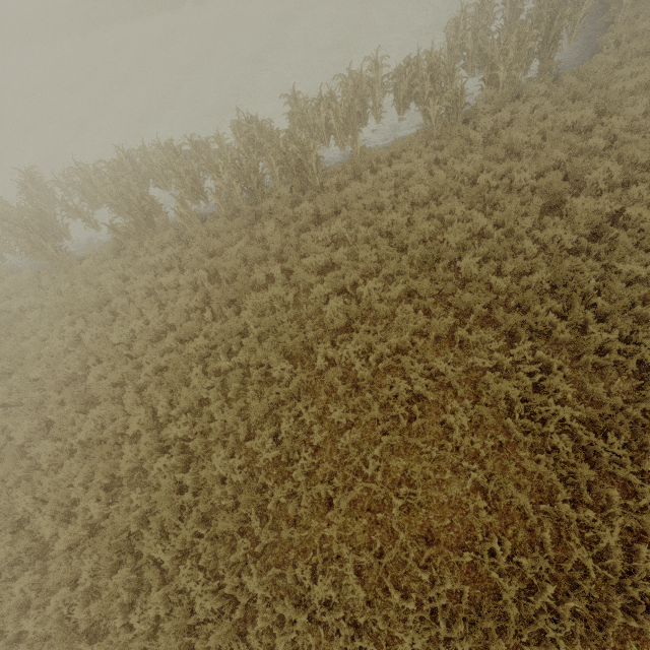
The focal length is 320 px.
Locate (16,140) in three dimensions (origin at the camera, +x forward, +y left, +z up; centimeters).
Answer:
(2208, 2094, 1252)

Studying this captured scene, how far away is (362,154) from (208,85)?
1446 cm

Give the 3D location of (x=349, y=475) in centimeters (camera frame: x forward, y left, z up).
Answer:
(664, -51, -308)

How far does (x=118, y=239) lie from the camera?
439 inches

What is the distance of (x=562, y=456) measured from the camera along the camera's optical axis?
584 cm

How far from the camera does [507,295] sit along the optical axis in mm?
7816

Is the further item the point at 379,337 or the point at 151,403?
the point at 151,403

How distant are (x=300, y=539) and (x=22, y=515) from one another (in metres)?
6.65

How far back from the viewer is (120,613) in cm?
618

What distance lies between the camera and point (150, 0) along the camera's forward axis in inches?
1066

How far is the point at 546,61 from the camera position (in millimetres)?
10922

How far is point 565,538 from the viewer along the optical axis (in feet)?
17.6

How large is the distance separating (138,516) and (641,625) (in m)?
8.94

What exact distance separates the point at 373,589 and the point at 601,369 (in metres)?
6.10

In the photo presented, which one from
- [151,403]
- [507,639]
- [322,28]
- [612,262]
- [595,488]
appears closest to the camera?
[507,639]

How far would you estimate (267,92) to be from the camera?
17172 millimetres

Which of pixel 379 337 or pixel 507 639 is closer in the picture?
pixel 507 639

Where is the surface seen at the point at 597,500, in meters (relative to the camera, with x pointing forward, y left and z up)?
(5.58, -4.68, -3.01)

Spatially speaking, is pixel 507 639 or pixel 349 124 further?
pixel 349 124

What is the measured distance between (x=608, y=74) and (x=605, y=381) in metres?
10.1

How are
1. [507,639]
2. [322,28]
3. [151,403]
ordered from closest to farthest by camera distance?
1. [507,639]
2. [151,403]
3. [322,28]

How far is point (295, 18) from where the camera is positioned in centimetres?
2130

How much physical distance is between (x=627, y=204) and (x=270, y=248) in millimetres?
9397
